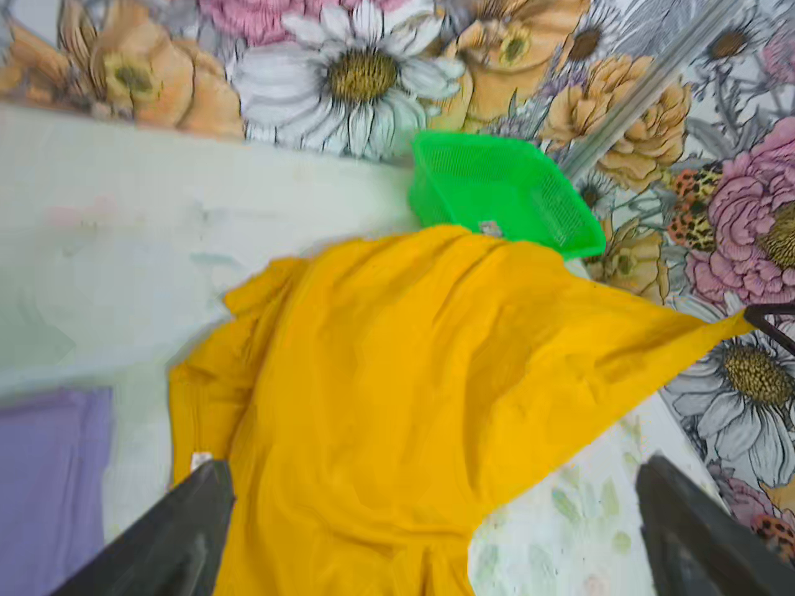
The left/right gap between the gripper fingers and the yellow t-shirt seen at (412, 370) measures 23 millimetres to the left.
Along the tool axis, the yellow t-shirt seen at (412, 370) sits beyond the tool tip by 298 millimetres.
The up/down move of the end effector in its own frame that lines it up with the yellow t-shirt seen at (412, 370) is 236 millimetres down.
